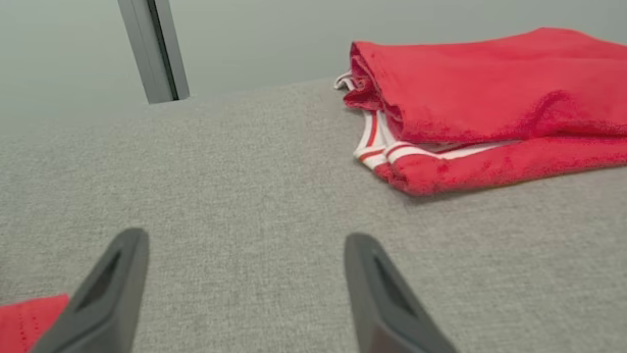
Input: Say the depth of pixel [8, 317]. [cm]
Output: 17.0 centimeters
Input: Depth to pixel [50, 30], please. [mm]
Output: 659 millimeters
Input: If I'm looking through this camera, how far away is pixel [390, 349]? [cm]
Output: 8.2 centimeters
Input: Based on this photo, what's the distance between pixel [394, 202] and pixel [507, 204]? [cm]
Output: 5.4 centimeters
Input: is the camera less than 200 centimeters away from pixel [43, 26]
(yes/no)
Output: Yes
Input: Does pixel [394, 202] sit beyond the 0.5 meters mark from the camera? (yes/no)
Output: No
